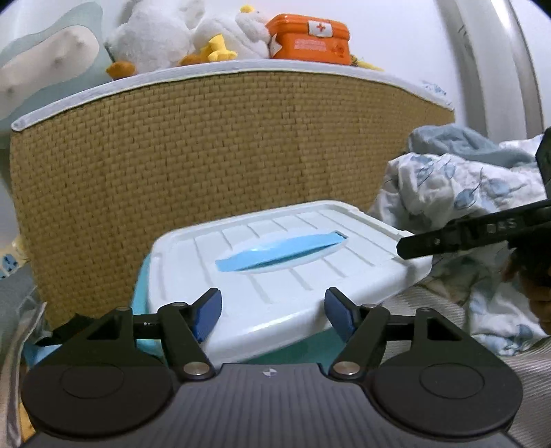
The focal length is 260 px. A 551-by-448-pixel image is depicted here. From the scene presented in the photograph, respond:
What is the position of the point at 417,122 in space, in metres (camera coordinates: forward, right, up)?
(0.563, 0.388, 0.287)

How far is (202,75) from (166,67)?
107 mm

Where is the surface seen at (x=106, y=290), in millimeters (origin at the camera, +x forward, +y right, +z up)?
(360, -279, -100)

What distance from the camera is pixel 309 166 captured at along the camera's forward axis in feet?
1.506

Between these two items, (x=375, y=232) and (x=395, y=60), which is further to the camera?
(x=395, y=60)

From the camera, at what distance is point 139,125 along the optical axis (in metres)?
0.341

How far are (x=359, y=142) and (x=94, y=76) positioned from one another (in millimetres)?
550

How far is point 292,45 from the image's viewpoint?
440mm

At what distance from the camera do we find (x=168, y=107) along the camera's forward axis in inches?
13.90

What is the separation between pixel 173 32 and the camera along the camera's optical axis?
37.3cm

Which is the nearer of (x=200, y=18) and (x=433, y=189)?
(x=433, y=189)

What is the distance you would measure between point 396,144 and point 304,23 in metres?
0.351

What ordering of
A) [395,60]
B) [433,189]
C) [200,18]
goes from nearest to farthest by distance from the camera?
[433,189]
[200,18]
[395,60]

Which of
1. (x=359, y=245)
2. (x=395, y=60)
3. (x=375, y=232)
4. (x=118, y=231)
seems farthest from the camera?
(x=395, y=60)

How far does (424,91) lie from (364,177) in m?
0.369

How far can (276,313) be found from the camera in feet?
0.495

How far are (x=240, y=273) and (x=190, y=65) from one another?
355 mm

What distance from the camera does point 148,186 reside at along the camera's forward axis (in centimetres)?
36.5

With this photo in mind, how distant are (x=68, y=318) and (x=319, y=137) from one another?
578 millimetres

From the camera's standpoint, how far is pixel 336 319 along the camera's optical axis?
12.0cm

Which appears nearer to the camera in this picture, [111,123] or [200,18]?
[111,123]

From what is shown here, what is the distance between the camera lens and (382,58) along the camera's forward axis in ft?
2.151

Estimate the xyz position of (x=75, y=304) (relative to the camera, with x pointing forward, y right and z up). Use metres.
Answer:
(0.340, -0.344, -0.129)
